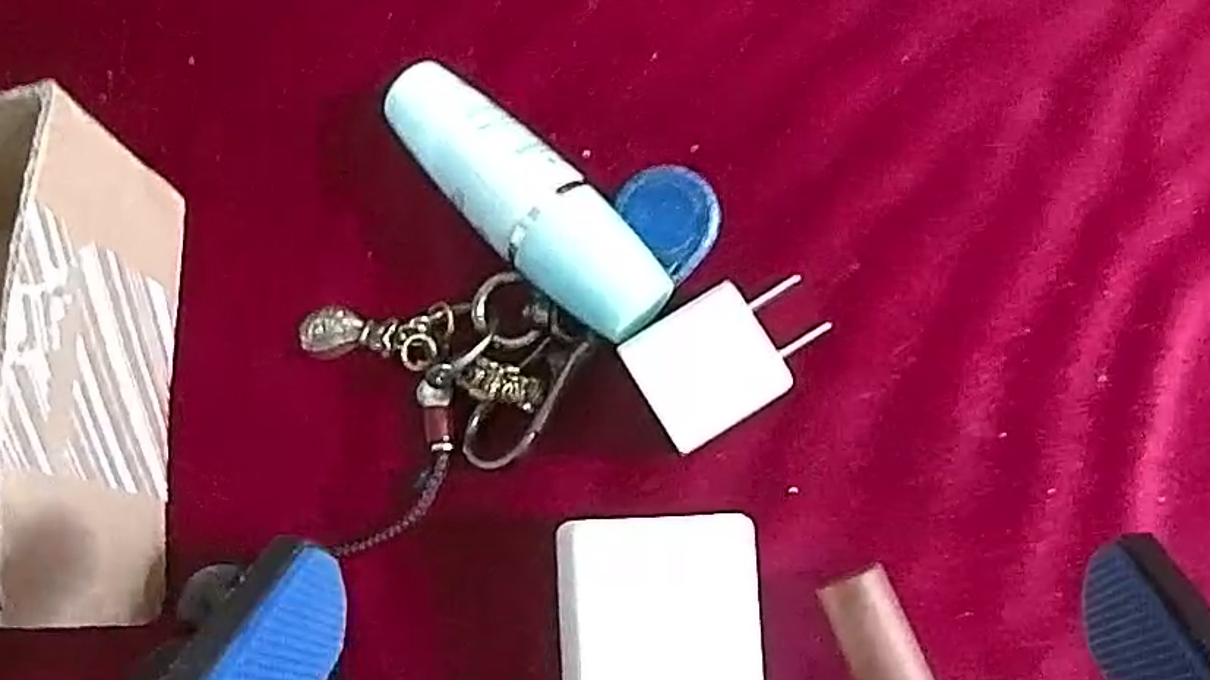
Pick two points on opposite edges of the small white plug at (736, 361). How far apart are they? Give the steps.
Real size ≈ 2.8 cm
Edges: (698, 297), (764, 407)
Apparent size = √((764 − 698)² + (407 − 297)²) = 128 px
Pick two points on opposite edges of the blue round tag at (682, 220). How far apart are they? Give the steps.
Real size ≈ 2.7 cm
Edges: (642, 171), (708, 253)
Apparent size = √((708 − 642)² + (253 − 171)²) = 105 px
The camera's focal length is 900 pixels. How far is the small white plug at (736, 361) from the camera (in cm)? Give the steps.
Distance = focal length × real size ÷ apparent size = 900 × 2.8 ÷ 128 = 19.7 cm
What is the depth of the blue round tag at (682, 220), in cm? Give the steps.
Distance = focal length × real size ÷ apparent size = 900 × 2.7 ÷ 105 = 23.1 cm
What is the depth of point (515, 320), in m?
0.210
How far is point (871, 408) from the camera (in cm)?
21.3
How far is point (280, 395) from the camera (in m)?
0.206
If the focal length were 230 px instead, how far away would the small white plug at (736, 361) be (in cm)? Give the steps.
Distance = focal length × real size ÷ apparent size = 230 × 2.8 ÷ 128 = 5.0 cm
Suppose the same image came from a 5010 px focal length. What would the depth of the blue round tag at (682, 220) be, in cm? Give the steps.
Distance = focal length × real size ÷ apparent size = 5010 × 2.7 ÷ 105 = 128.8 cm
